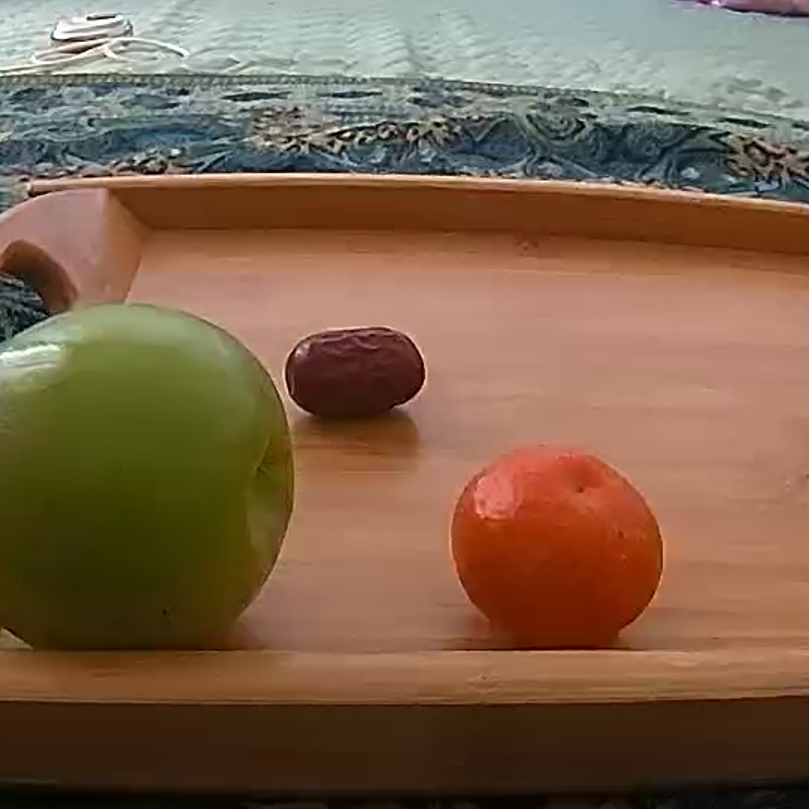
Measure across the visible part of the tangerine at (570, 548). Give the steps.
True span ≈ 3.6 cm
Opposite edges: (451, 548), (664, 548)
Span in the image = 664 - 451 = 213 px
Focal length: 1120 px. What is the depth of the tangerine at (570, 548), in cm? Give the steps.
Distance = focal length · true span / span in the image = 1120 · 3.6 / 213 = 18.9 cm
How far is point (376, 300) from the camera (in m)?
0.315
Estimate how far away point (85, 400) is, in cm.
15.6
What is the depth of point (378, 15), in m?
0.909
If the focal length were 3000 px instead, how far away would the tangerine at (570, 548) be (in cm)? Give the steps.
Distance = focal length · true span / span in the image = 3000 · 3.6 / 213 = 50.7 cm
